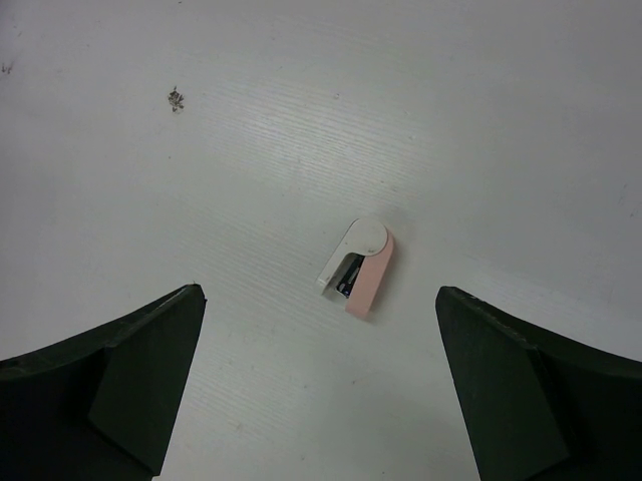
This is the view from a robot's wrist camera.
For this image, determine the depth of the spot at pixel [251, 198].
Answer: Around 310 millimeters
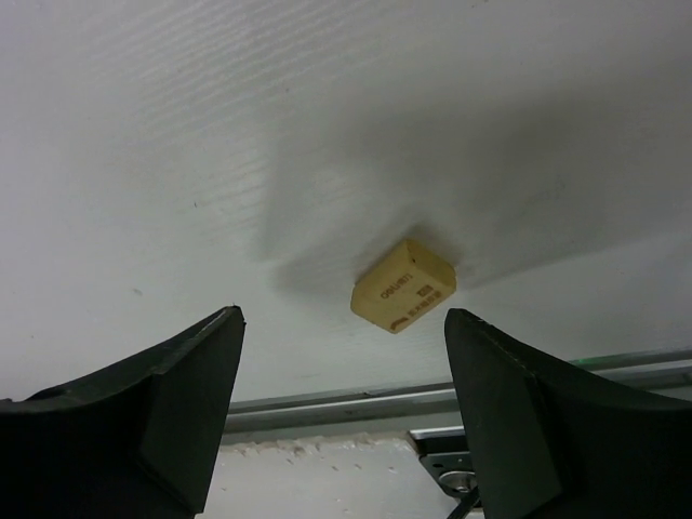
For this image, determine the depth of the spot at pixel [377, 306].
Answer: Around 147 millimeters
